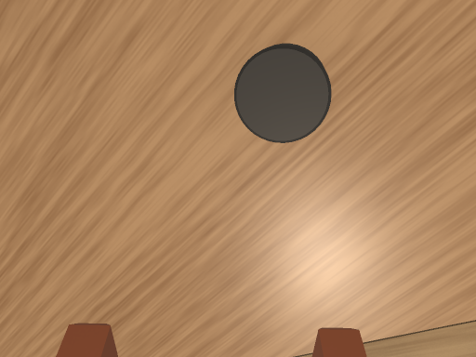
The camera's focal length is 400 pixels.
To bring the tool in line with the cylinder, nudge it right.
By my estimate, the cylinder is 15.4 centimetres from the camera.
Of pixel column 239, row 153 and pixel column 51, row 72, the one closer to the gripper's fingertips is pixel column 239, row 153.
The distance between the lens and pixel column 219, row 91 is 18.0 centimetres.
